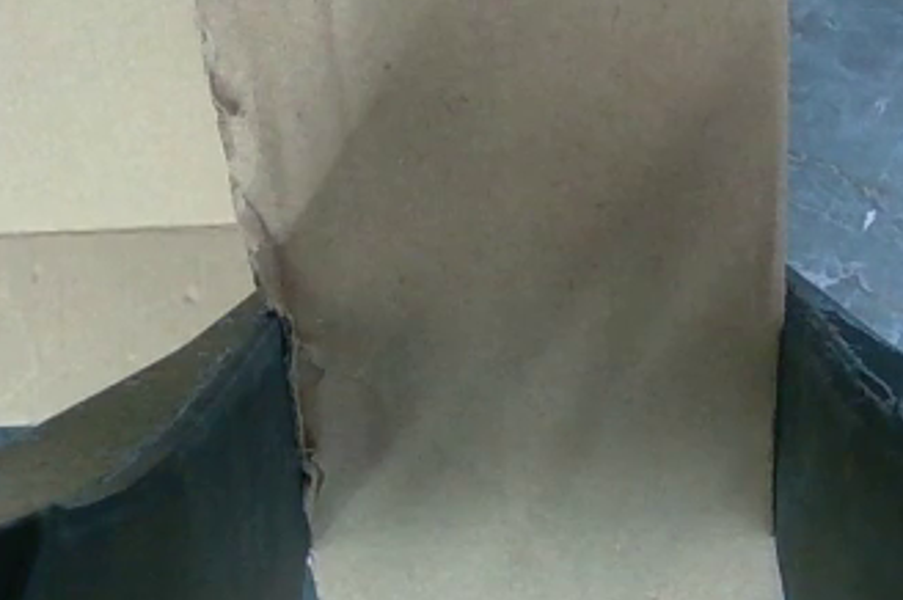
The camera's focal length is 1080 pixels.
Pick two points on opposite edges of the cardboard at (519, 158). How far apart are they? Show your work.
Actual size ≈ 5.8 cm
Endpoints: (229, 158), (783, 158)
Size in pixels = 783 - 229 = 554 px
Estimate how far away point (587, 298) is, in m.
0.118
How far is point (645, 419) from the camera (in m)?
0.125
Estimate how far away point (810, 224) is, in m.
0.318
